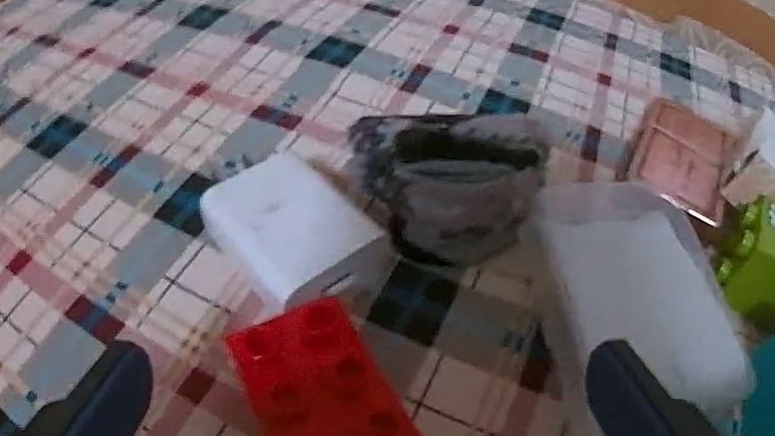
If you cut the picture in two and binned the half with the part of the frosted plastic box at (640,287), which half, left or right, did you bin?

right

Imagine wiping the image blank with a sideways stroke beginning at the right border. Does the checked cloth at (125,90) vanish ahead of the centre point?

no

